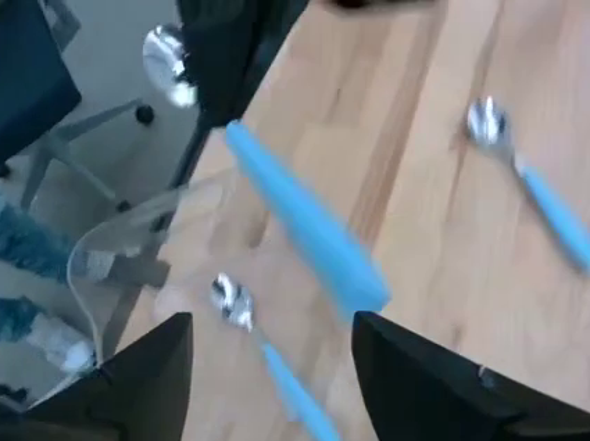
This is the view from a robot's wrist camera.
To get the tool pointing straight at the spoon near 486,117, which way do I go and by how much in inches?
=> 7.8 inches right and 1.3 inches up.
How far to the side of the end effector does the light-blue handle near 574,235 lie in inches?
=> 9.1 inches right.
Along the approach direction, how far must the gripper still advance to reach the light-blue handle near 574,235 in inches?
=> 7.9 inches.
Would the spoon near 486,117 remain out ahead of the end effector after it moves 4.5 inches forward?
=> Yes.
